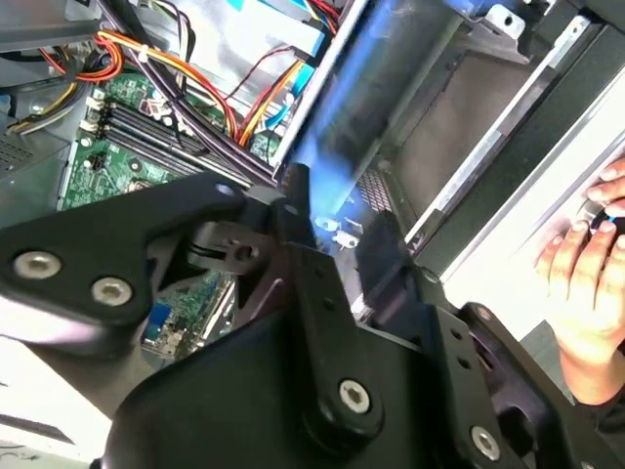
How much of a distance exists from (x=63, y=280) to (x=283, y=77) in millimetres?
221

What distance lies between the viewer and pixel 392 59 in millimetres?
168

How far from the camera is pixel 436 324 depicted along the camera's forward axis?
0.311ft

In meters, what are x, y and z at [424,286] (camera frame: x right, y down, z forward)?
(0.034, 0.017, 0.118)

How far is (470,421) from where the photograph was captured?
70 mm

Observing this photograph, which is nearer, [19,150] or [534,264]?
[19,150]

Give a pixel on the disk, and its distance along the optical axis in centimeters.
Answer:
(367,88), 17.2 centimeters

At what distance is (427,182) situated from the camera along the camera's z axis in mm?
265

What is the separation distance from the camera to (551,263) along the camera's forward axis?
1.301 ft

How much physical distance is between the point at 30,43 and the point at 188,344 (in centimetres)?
30.6

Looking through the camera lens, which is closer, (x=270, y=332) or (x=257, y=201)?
(x=270, y=332)

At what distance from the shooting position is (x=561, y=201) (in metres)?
0.376

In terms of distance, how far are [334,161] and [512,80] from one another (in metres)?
0.110

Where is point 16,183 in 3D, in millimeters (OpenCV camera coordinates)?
(-221, -37, 285)

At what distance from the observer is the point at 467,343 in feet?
0.304

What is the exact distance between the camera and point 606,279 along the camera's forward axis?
347 mm

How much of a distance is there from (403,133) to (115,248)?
0.996 feet

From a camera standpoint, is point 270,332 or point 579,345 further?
point 579,345
